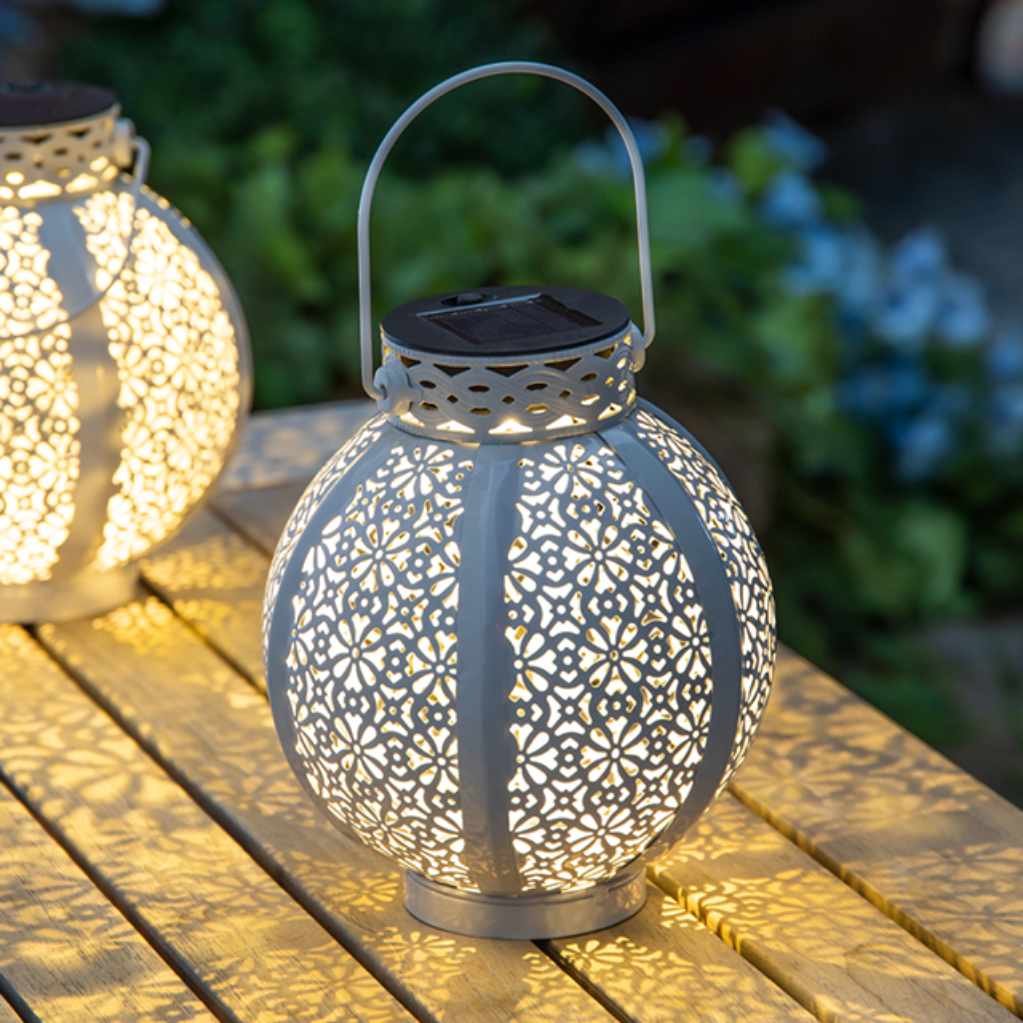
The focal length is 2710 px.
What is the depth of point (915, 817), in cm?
96.7
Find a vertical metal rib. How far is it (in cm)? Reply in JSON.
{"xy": [485, 668], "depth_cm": 82.4}
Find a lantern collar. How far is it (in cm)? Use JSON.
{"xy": [509, 363], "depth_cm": 83.6}
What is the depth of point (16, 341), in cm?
103.4
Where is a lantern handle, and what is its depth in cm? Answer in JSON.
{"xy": [435, 96], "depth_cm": 84.3}
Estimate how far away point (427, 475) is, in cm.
84.7
